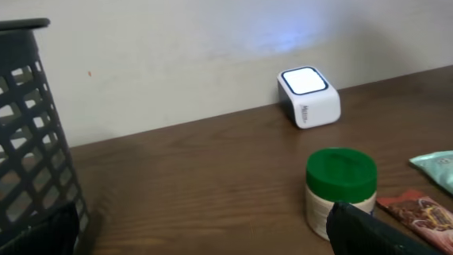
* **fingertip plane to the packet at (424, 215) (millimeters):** 124
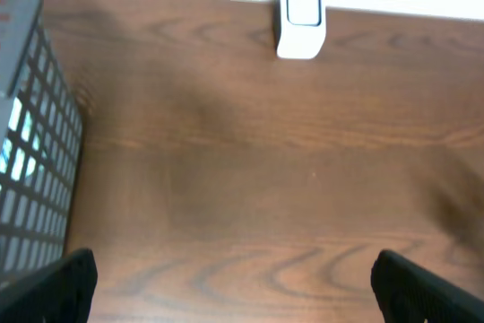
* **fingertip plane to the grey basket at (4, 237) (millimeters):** 110
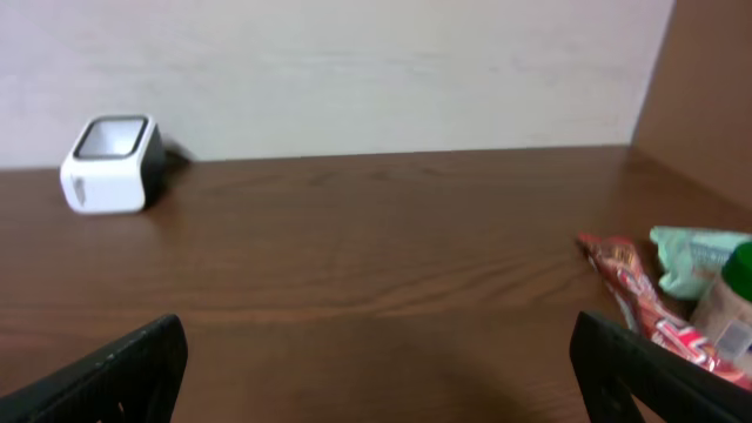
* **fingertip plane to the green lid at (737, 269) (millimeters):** 156
